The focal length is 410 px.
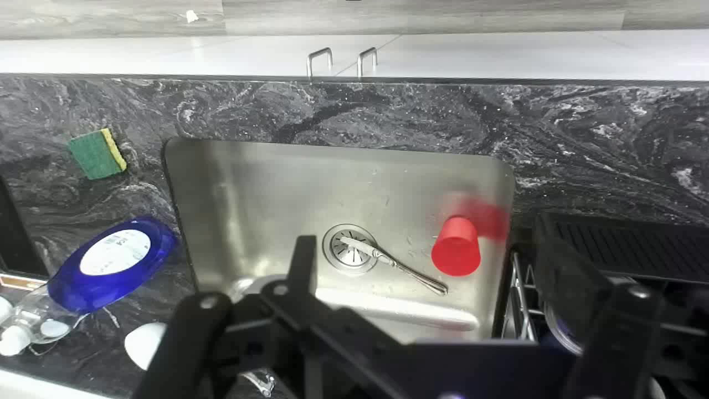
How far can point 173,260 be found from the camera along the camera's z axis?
75.2cm

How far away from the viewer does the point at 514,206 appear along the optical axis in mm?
528

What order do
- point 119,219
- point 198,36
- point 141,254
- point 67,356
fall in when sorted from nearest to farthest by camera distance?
point 141,254 < point 119,219 < point 198,36 < point 67,356

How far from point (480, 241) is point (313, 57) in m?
0.42

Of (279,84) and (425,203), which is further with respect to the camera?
(425,203)

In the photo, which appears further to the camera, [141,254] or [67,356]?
[67,356]

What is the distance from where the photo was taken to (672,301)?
1.200ft

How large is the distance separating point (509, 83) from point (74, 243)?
80.0cm

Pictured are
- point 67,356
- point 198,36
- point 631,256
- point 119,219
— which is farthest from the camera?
point 67,356

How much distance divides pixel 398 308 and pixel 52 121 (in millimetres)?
671

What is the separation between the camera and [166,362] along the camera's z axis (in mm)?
86

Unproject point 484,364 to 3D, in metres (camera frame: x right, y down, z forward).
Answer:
(0.028, 0.036, 0.089)

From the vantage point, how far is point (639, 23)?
2.008 ft

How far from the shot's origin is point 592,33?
2.011 ft

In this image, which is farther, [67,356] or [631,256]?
[67,356]

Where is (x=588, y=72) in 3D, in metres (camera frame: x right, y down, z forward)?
(0.267, -0.146, 0.464)

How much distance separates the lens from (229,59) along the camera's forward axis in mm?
618

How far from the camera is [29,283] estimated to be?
0.83 m

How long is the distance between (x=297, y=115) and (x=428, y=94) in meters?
0.17

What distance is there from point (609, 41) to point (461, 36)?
0.21m

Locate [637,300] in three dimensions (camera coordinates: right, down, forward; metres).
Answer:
(0.077, 0.027, 0.111)

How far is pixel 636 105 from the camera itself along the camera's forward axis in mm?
445

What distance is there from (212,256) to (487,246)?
20.60 inches
